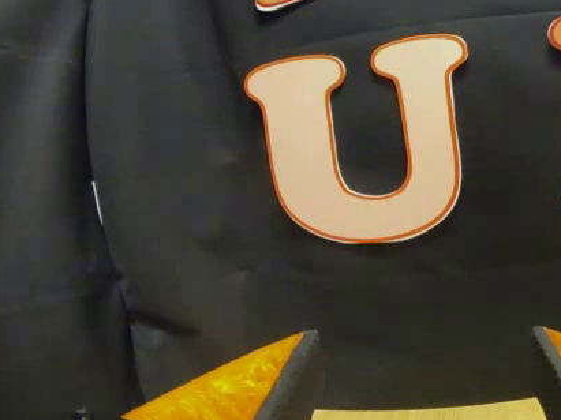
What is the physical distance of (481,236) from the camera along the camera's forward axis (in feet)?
1.675

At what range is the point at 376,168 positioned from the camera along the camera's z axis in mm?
548

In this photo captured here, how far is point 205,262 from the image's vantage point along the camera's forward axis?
69.6 cm

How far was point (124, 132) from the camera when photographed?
2.262 feet

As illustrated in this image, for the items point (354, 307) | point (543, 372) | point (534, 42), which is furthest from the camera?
point (354, 307)

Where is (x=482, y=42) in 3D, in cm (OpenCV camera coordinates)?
(23.5, -22.8, 44.6)

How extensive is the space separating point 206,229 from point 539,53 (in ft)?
1.823

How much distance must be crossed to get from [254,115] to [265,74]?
8.0 cm

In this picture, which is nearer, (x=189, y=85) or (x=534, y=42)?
(x=534, y=42)

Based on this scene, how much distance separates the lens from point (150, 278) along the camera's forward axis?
71.9 centimetres

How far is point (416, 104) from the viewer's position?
499mm

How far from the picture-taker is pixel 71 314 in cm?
65.8

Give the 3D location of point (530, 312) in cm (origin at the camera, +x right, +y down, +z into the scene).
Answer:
(33.0, 17.6, 52.0)

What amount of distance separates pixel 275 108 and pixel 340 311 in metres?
0.334

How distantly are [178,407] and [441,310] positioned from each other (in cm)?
52.5

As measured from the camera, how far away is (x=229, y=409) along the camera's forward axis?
10.6cm

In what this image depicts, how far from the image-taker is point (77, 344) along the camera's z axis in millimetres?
655

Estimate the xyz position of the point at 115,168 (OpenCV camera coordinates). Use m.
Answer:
(-0.283, -0.067, 0.703)

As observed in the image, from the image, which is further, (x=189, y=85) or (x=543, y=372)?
(x=189, y=85)

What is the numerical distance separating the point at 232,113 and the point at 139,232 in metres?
0.271

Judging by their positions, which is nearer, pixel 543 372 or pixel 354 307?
pixel 543 372

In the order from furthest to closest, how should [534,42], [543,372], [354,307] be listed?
[354,307] → [534,42] → [543,372]

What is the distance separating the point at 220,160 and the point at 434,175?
324 mm
